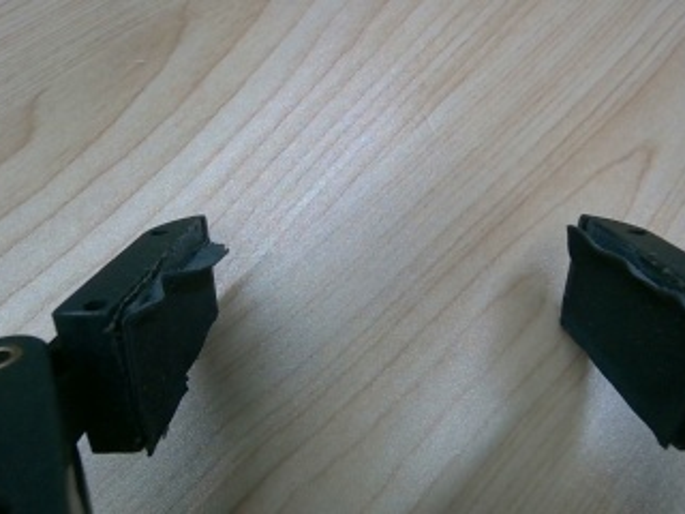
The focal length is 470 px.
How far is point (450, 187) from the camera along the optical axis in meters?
0.12

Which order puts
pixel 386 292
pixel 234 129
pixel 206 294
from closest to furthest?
pixel 206 294
pixel 386 292
pixel 234 129

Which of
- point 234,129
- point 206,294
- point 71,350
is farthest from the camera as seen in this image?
point 234,129

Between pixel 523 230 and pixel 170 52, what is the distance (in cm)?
11.1

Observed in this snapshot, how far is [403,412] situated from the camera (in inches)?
3.65

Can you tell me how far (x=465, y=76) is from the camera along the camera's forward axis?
0.425 ft

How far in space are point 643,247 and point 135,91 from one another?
128 millimetres

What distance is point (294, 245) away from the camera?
109 millimetres

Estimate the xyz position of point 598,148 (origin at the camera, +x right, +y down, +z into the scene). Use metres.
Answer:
(0.067, -0.028, 0.118)

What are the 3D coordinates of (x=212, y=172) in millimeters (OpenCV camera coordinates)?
(-33, -21, 119)

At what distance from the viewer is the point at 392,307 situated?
10.2 centimetres

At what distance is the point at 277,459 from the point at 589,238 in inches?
2.81

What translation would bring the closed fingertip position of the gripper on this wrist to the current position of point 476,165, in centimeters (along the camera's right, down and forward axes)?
(2.1, -2.5, 0.6)

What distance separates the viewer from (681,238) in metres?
0.11

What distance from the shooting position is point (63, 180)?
0.12m

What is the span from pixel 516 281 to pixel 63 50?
0.466 feet

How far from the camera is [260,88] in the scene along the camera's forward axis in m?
0.13

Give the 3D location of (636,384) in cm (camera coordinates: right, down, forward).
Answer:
(4.7, 2.0, 7.2)

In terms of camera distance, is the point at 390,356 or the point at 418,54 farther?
the point at 418,54

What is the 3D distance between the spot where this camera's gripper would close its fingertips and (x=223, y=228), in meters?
0.04

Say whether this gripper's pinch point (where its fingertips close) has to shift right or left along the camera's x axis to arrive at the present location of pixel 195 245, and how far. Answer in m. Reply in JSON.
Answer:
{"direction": "left", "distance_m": 0.040}

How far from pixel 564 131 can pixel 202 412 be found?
11.1 cm

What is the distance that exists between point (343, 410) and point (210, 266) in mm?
39

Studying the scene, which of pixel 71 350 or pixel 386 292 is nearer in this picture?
pixel 71 350

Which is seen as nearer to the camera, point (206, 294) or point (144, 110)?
point (206, 294)

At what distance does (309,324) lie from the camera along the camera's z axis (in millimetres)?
101

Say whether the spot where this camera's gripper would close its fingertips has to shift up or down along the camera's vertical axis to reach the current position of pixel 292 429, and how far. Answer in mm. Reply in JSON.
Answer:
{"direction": "down", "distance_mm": 32}
